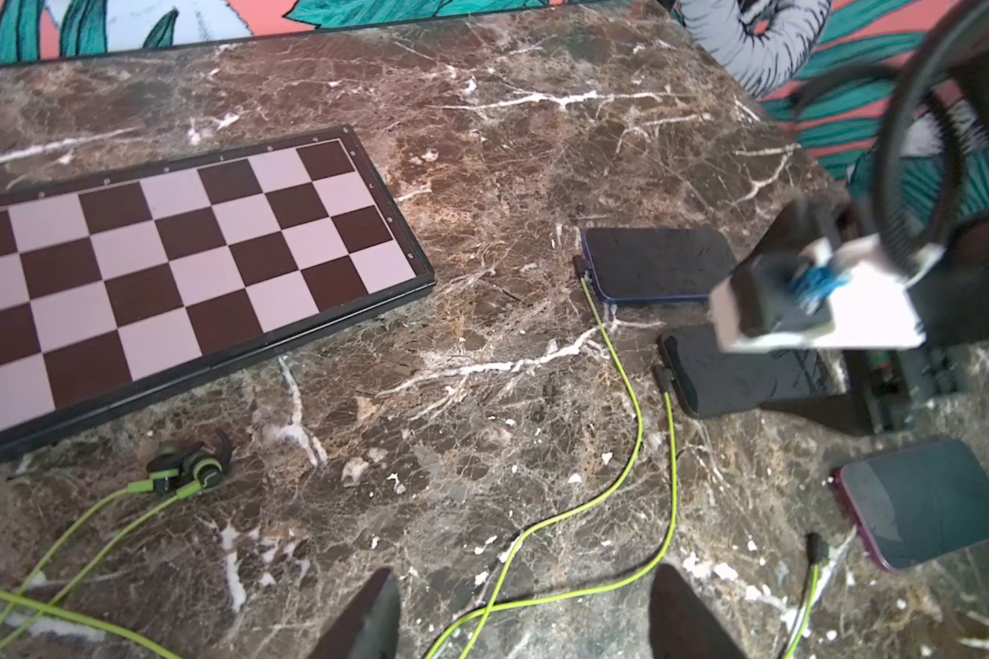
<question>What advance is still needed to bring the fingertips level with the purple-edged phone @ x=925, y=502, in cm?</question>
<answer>19.5 centimeters from the fingertips.</answer>
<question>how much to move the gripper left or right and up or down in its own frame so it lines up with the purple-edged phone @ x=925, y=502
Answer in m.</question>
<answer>Move 0.310 meters to the right and 0.182 meters down.</answer>
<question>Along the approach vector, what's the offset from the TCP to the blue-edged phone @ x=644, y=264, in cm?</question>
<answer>31.5 centimeters or so.</answer>
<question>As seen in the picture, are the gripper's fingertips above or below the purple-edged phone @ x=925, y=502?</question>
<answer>In the picture, the gripper's fingertips are below the purple-edged phone @ x=925, y=502.</answer>
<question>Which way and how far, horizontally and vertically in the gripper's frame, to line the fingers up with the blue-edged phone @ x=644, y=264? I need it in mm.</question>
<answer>The alignment correction needed for the blue-edged phone @ x=644, y=264 in the gripper's frame is 106 millimeters to the right and 44 millimeters down.</answer>
